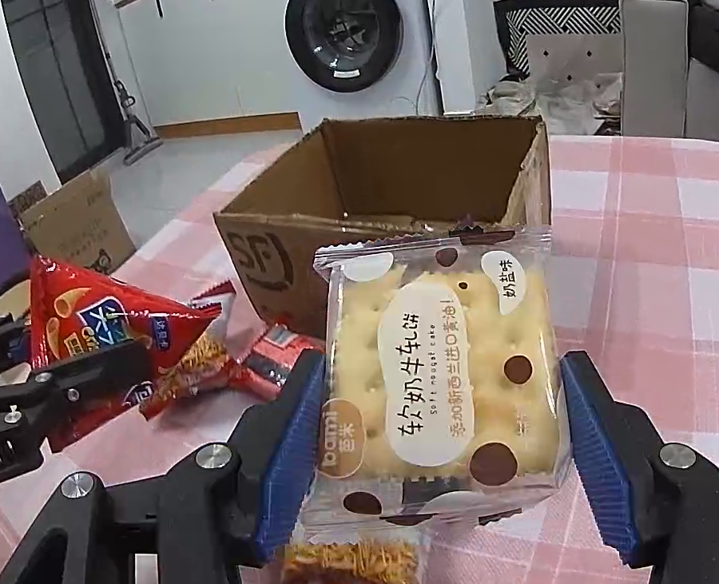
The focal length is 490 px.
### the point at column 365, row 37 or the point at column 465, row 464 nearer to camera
Looking at the point at column 365, row 37 and the point at column 465, row 464, what sits nearer the lens is the point at column 465, row 464.

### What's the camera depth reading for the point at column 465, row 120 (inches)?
From where the picture was taken, the point at column 465, row 120 is about 15.6 inches away.

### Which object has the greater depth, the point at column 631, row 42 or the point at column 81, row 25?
Out of the point at column 631, row 42 and the point at column 81, row 25, the one further from the camera is the point at column 81, row 25.

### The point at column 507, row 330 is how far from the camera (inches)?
The estimated depth of the point at column 507, row 330 from the camera is 4.9 inches.

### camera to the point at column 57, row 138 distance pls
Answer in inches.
The point at column 57, row 138 lies at roughly 102.5 inches from the camera.

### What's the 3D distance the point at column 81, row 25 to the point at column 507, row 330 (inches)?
From the point at column 81, row 25 to the point at column 507, row 330 it is 137.0 inches.

